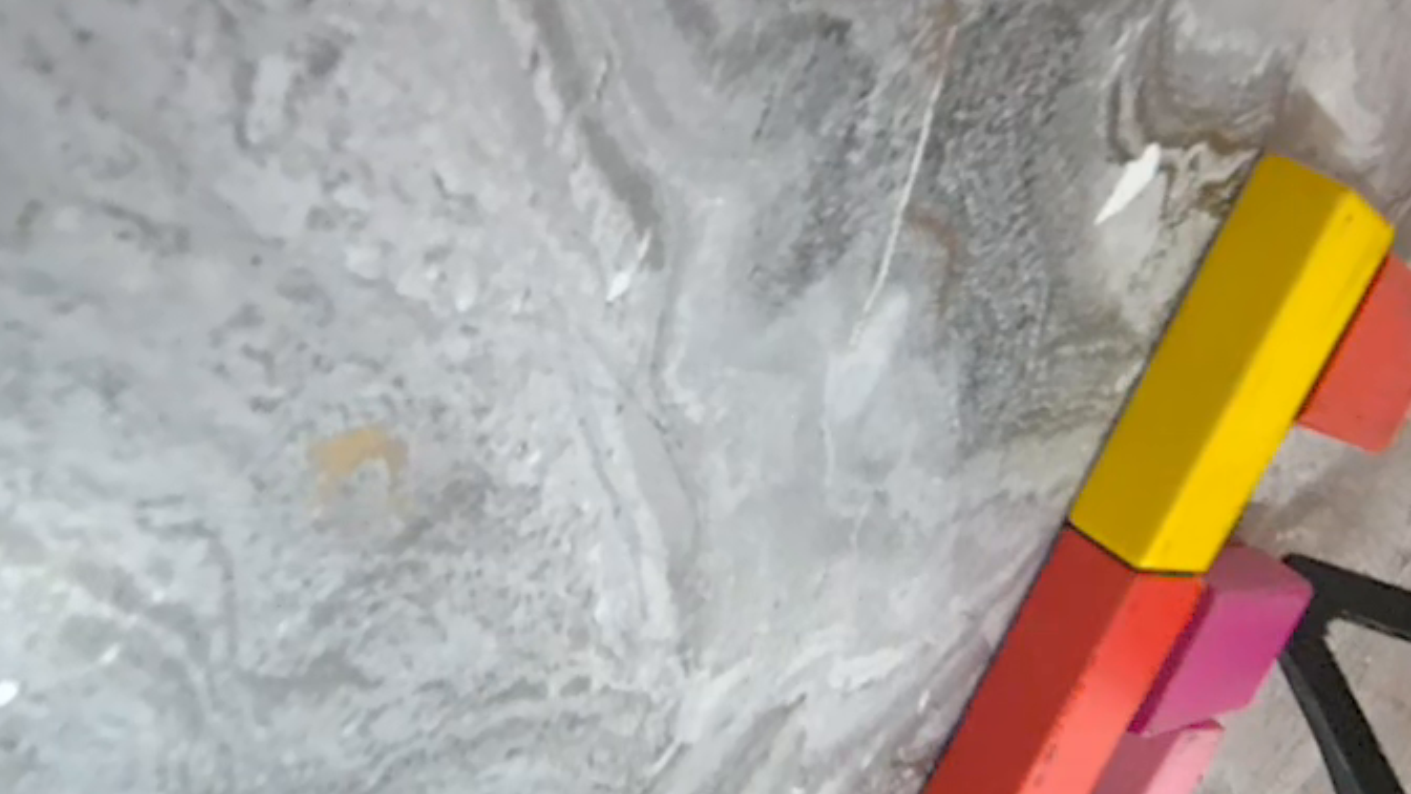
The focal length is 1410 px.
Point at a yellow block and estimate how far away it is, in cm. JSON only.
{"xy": [1283, 274], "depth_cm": 20.1}
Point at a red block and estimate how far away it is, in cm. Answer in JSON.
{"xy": [1101, 616], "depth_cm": 21.2}
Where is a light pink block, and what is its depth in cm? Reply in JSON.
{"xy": [1157, 765], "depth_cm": 25.5}
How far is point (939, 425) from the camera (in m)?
0.175
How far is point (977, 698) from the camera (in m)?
0.222
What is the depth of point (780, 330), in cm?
14.3
